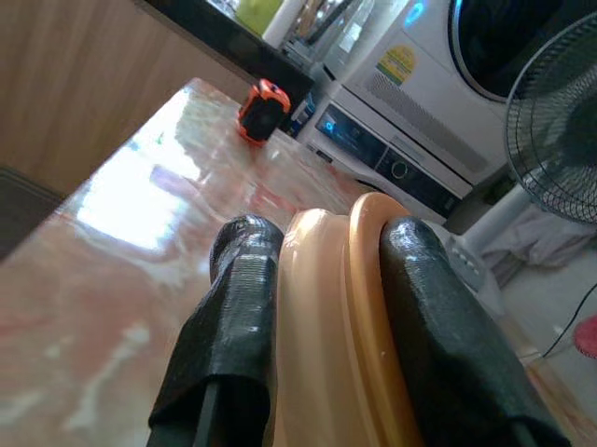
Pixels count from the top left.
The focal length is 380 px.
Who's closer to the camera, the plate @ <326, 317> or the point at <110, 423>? The plate @ <326, 317>.
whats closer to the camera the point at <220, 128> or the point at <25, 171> The point at <220, 128>.
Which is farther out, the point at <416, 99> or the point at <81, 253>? The point at <416, 99>.
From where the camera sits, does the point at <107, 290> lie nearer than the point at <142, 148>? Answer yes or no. Yes.
